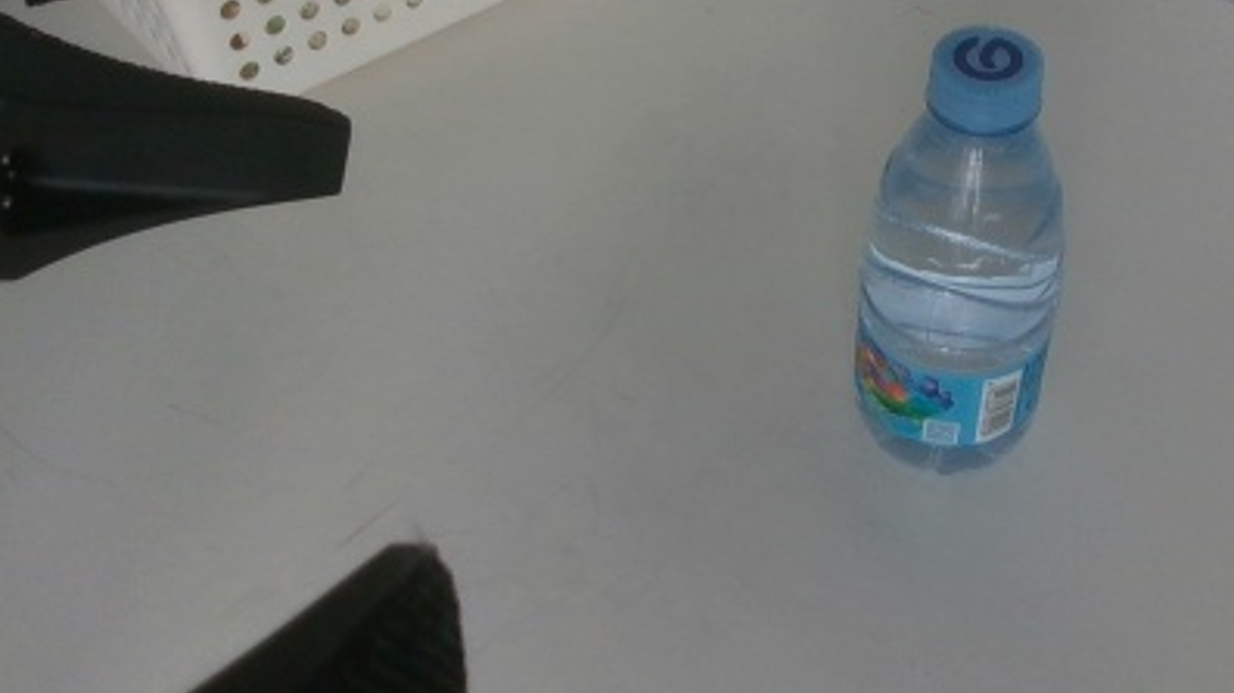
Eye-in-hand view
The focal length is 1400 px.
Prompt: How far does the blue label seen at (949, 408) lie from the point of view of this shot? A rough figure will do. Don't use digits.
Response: forty-five centimetres

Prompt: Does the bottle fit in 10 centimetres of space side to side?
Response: yes

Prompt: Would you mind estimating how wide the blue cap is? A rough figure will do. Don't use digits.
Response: three centimetres

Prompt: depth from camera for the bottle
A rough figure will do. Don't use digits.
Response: forty-one centimetres

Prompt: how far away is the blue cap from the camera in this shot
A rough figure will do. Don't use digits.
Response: thirty-seven centimetres

